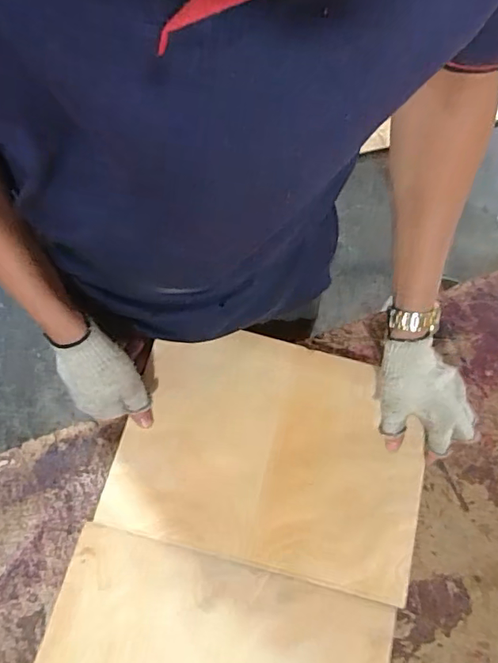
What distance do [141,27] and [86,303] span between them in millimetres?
357

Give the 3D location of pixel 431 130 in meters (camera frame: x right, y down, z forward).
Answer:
(0.159, -0.173, 0.437)

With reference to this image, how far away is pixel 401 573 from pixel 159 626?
261mm

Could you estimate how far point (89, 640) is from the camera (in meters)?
0.46

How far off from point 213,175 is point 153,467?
0.35m

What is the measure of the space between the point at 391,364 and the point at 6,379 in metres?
1.12

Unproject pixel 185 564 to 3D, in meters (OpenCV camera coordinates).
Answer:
(-0.067, 0.248, 0.491)

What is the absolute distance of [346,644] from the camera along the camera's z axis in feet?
1.54

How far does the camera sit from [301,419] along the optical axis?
561 mm

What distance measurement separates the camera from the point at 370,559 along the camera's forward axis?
1.654 feet

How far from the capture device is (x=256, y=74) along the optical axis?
241 millimetres

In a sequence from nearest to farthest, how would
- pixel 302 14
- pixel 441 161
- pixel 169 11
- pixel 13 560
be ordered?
pixel 169 11 → pixel 302 14 → pixel 441 161 → pixel 13 560

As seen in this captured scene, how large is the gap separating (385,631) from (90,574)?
1.022 feet

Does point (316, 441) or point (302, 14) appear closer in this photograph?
point (302, 14)

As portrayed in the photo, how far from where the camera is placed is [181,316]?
1.697 ft

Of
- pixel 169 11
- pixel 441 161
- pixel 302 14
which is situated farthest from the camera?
pixel 441 161

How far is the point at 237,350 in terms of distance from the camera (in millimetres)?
584

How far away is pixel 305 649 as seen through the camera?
468 millimetres

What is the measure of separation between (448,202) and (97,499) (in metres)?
0.47

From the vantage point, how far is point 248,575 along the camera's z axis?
19.42 inches

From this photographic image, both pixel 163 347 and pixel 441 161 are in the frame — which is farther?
pixel 163 347

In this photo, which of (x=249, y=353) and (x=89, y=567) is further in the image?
(x=249, y=353)

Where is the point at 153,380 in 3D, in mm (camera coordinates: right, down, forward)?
(-113, 61, 565)
